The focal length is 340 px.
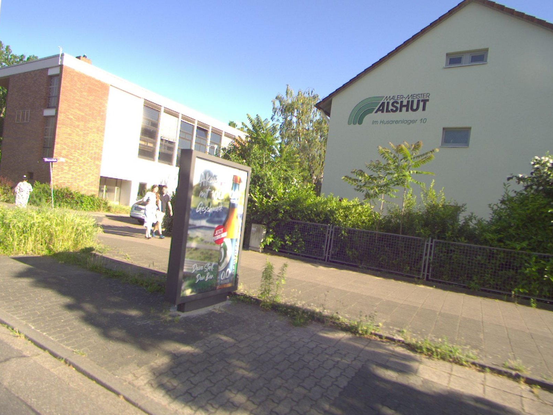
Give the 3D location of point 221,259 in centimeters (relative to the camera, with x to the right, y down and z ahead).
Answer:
(-79, 72, 486)

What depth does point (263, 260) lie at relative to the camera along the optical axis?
28.6ft

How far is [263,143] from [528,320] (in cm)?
810

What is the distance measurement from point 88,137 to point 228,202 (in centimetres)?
2571

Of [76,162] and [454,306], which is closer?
[454,306]

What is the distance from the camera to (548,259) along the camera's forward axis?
6961mm

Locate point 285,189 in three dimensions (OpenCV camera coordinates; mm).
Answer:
(299, -554, 11167)

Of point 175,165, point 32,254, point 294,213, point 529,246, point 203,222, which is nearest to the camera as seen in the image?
point 203,222

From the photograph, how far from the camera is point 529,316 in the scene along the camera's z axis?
597 centimetres

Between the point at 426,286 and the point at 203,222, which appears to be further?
the point at 426,286

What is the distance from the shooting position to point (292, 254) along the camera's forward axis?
33.4 ft

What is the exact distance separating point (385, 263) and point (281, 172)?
4.27 meters

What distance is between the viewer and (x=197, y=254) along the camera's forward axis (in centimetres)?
444

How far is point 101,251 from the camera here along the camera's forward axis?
7.32 metres

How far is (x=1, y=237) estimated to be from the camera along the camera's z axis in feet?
21.4

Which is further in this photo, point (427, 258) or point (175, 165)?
point (175, 165)

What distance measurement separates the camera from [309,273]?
7.65 meters

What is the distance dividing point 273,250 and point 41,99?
2483 cm

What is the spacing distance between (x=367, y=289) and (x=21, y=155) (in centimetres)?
2981

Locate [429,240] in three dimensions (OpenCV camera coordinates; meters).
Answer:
(3.60, 0.75, 8.00)

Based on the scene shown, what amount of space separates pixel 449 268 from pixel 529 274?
147cm

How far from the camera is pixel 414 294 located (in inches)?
263

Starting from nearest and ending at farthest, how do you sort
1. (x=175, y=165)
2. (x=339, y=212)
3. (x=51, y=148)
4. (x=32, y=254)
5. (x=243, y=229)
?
(x=243, y=229), (x=32, y=254), (x=339, y=212), (x=51, y=148), (x=175, y=165)
